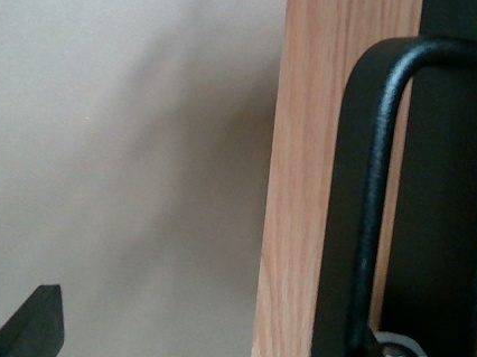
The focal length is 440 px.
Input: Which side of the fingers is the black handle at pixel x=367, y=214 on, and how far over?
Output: right: 46 millimeters
